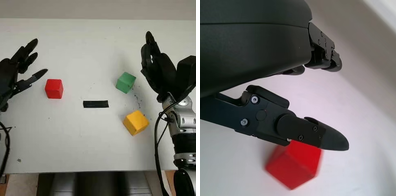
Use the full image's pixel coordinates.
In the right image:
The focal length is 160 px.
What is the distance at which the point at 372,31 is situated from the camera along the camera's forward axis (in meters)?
0.417

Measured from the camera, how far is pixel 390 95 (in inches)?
19.44

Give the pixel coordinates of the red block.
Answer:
[293,165]

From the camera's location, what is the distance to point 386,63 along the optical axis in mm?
455

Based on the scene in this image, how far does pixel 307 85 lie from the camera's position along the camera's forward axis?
1.093 feet

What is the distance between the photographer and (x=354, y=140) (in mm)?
328

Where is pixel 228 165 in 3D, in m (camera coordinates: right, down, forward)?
(-0.073, 0.072, 0.169)

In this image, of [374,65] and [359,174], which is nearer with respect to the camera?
[359,174]

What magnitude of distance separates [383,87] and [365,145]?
227mm

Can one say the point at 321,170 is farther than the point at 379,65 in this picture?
No

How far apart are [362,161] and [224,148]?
9.95 inches

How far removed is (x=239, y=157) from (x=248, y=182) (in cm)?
2.8

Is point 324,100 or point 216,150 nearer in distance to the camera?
point 216,150

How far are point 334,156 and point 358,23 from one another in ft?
1.110

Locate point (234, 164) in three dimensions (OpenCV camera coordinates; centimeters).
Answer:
(-6.9, 7.2, 17.2)

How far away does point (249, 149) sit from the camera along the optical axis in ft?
0.625

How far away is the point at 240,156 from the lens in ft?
0.591

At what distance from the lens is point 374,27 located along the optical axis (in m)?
0.411
